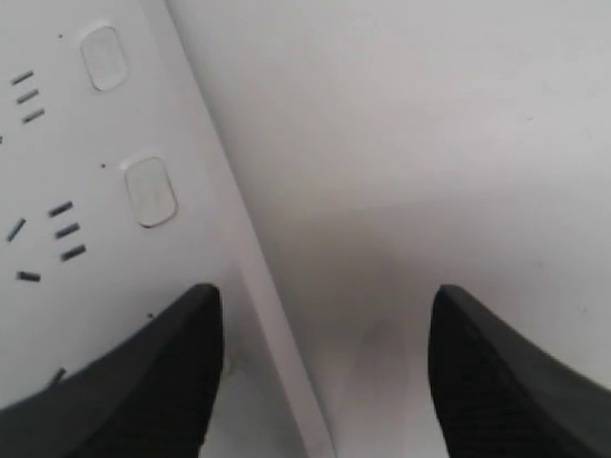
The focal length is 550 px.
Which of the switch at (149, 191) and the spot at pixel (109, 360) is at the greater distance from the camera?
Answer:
the switch at (149, 191)
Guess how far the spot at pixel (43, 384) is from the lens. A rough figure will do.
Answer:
About 6 in.
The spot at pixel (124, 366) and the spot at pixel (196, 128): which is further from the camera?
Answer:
The spot at pixel (196, 128) is further.
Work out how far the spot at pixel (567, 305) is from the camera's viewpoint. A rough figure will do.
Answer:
6 in, roughly.
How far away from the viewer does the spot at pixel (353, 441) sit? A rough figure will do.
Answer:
Roughly 6 in from the viewpoint.
